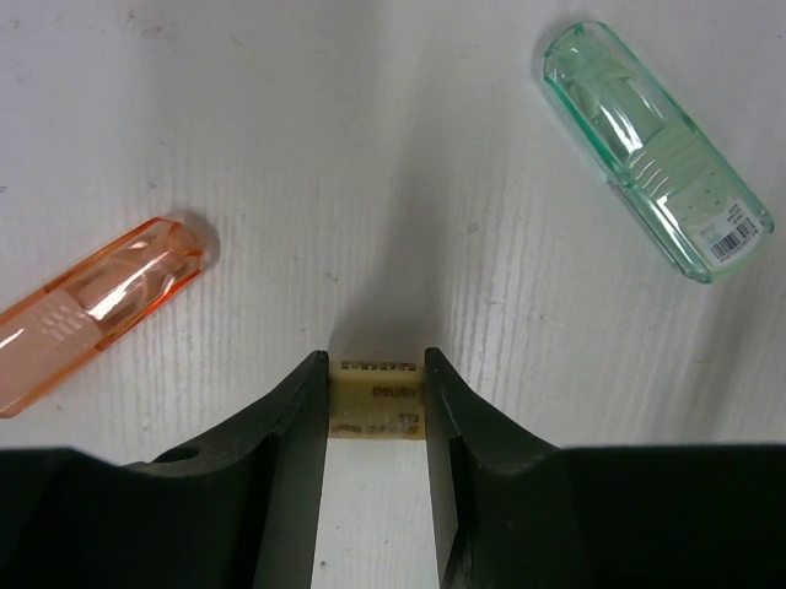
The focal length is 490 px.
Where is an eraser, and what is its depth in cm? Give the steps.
Position in the image: (378, 399)
Edge pixels: (377, 362), (377, 438)
Size in pixels = 438 − 362 = 76 px
True size ≈ 2.2 cm
Depth = focal length × true size / size in pixels = 490 × 2.2 / 76 = 14.2 cm
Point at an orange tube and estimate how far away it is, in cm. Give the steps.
Position in the image: (98, 298)
Edge pixels: (62, 274), (112, 341)
Size in pixels = √((112 − 62)² + (341 − 274)²) = 84 px
True size ≈ 2.3 cm
Depth = focal length × true size / size in pixels = 490 × 2.3 / 84 = 13.4 cm
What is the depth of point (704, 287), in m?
0.154
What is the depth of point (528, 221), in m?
0.147
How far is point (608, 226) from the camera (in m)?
0.148
